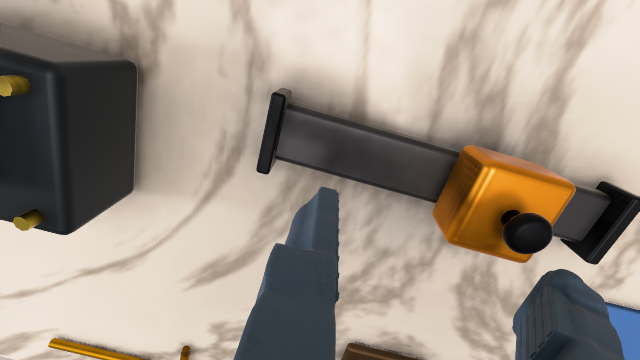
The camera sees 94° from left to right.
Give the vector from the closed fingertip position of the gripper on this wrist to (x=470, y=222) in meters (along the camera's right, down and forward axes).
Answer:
(0.070, 0.002, 0.003)

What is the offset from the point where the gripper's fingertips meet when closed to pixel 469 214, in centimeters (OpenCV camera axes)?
(6.9, -0.2, 0.2)

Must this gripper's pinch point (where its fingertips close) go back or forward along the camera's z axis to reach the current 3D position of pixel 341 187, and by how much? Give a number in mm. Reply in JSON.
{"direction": "forward", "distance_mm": 54}

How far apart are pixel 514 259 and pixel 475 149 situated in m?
0.062

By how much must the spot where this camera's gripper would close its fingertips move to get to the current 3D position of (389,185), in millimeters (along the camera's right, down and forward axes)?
(37, -16, 35)

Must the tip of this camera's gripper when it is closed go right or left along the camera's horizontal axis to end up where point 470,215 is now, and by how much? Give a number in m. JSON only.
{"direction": "right", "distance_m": 0.070}

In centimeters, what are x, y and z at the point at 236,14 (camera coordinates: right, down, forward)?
(-4.6, -9.1, 16.7)

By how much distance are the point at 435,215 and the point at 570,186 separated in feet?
0.211

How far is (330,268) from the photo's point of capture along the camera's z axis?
0.286 ft

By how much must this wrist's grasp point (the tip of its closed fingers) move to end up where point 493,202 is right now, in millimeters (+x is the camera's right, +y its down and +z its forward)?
(79, -8, -1)

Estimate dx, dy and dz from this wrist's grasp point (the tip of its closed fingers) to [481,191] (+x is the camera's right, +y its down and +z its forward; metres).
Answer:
(0.073, -0.014, -0.003)

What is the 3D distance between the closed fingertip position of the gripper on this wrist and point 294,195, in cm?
6.3

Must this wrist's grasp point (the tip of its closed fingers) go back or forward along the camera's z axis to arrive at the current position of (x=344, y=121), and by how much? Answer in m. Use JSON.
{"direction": "forward", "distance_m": 0.023}

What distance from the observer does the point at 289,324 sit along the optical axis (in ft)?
0.218

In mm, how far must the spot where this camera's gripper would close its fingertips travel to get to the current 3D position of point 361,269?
96

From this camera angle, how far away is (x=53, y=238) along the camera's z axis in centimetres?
23.3

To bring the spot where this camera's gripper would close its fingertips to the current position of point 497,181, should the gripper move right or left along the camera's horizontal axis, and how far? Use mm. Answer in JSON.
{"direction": "right", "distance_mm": 79}

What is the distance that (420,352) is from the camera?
0.258 meters

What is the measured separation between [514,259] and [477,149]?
0.202 ft

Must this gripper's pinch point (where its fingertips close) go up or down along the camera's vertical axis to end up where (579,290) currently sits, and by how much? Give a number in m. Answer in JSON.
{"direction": "down", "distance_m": 0.023}
